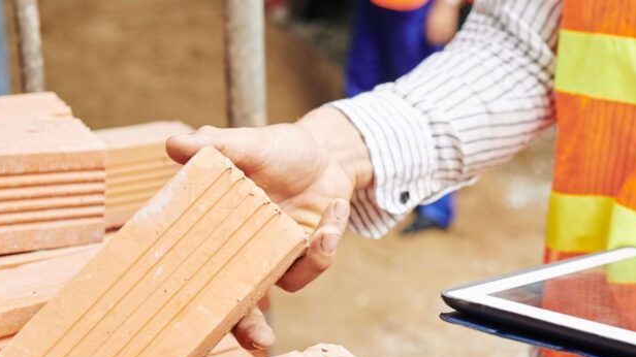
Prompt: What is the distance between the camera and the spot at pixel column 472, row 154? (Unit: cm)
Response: 120.9 cm

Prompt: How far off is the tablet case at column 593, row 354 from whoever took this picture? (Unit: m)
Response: 0.903 m

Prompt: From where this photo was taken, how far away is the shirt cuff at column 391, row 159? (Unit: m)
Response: 1.164 m

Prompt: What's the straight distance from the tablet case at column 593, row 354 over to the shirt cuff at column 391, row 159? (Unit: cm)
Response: 32.1 cm

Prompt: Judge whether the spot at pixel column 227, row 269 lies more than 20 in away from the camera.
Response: yep

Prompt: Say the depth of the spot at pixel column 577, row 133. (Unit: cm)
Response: 119.1 cm

